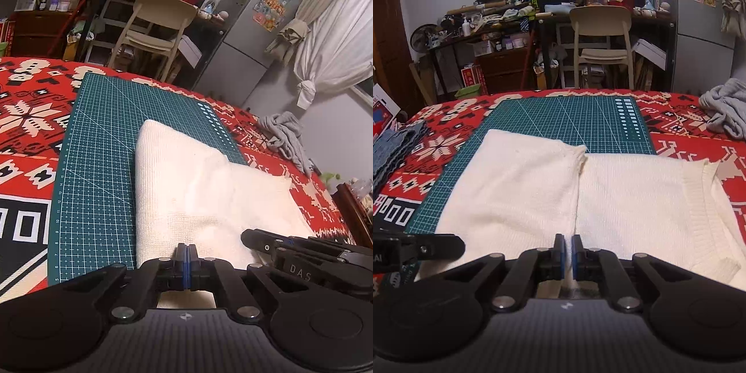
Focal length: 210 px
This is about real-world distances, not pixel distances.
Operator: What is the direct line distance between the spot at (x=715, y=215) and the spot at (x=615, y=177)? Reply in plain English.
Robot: Somewhere around 112 millimetres.
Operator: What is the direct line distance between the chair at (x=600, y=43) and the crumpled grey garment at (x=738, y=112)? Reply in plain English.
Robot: Somewhere around 1644 millimetres.
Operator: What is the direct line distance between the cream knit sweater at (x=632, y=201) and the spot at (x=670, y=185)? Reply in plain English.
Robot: Somewhere around 49 millimetres.
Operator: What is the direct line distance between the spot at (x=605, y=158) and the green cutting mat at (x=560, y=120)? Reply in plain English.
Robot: Somewhere around 152 millimetres.
